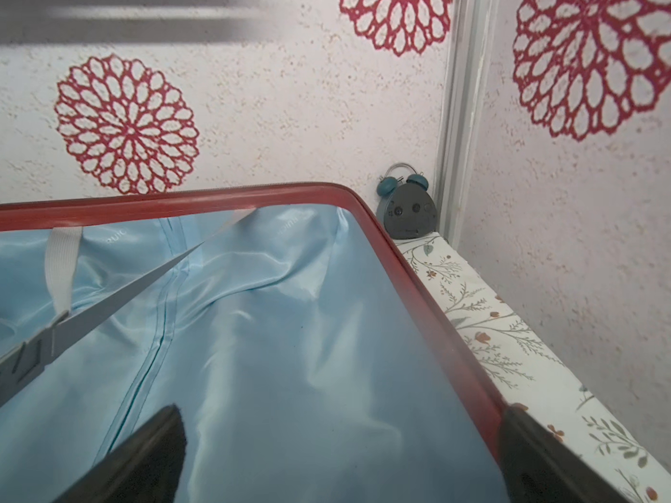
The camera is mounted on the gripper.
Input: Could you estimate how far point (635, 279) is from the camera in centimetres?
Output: 26.7 cm
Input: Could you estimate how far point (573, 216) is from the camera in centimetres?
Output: 31.8 cm
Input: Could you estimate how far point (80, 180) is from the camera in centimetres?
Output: 45.9 cm
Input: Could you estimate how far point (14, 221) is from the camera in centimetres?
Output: 29.7 cm
